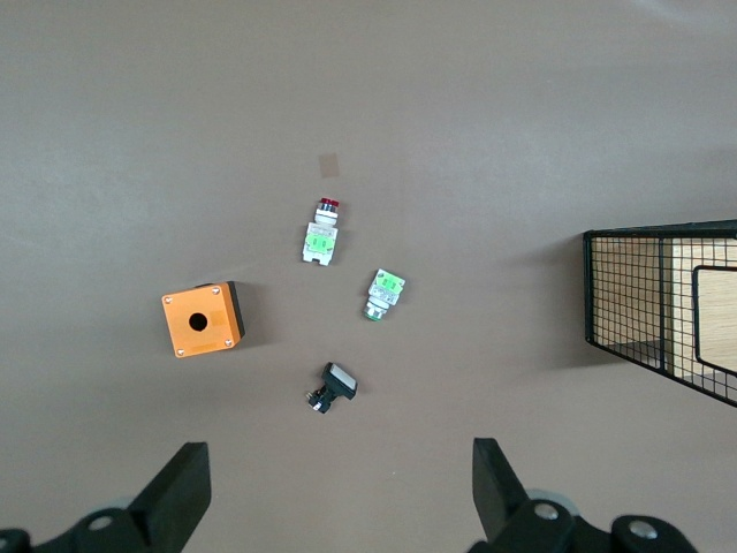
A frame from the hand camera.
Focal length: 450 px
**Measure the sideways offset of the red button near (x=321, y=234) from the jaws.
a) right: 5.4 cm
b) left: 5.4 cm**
b

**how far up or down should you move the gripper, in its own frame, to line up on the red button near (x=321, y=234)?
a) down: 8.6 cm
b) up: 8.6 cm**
b

